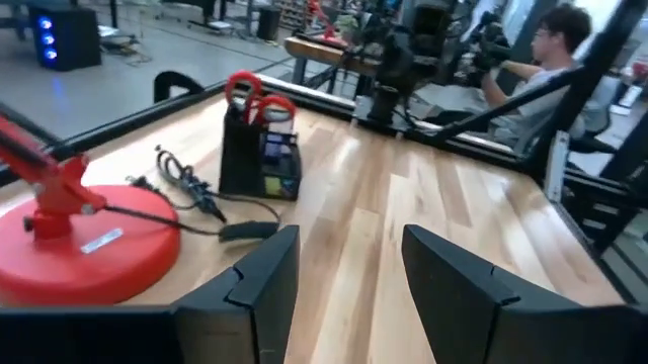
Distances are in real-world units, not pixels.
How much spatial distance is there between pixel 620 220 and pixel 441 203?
49.9 cm

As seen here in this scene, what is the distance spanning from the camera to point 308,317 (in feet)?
0.957

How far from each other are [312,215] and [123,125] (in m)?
0.321

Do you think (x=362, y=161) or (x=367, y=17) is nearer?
(x=362, y=161)

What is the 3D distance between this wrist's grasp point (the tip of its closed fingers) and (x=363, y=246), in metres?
0.291

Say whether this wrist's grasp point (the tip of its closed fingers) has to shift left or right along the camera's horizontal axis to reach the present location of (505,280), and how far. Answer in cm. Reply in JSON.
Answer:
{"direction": "right", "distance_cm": 2.7}

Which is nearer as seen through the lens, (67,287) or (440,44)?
(67,287)

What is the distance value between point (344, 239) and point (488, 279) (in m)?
0.332

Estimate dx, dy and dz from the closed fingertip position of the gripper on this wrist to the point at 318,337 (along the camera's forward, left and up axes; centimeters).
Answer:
(16.8, 1.7, -11.1)

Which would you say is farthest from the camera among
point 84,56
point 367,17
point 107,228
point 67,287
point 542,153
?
point 84,56

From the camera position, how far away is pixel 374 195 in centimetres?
50.1

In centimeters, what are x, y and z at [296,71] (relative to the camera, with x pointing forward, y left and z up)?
(176.0, 16.1, 61.0)

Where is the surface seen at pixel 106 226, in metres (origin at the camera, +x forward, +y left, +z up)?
(0.291, 0.196, -0.038)

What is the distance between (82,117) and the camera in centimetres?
218.2

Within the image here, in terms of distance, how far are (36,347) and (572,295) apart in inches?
20.00

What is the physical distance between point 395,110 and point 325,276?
0.527m

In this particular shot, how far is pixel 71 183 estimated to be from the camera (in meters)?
0.249

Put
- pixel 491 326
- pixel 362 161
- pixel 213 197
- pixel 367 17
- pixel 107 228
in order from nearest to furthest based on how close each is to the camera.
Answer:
pixel 491 326
pixel 107 228
pixel 213 197
pixel 362 161
pixel 367 17

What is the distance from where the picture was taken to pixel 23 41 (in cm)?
307.6

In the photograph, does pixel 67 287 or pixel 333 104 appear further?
pixel 333 104

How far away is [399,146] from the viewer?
706mm

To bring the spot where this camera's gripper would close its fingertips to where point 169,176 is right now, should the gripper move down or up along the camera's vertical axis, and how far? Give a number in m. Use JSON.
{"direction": "up", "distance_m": 0.030}

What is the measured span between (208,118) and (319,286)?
1.384ft

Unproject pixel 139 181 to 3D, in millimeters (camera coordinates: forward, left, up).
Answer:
(361, 207, 4)

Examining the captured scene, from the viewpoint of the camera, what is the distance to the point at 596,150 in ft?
9.668

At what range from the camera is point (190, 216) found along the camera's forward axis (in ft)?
1.212

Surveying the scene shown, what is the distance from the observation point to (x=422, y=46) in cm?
50.7
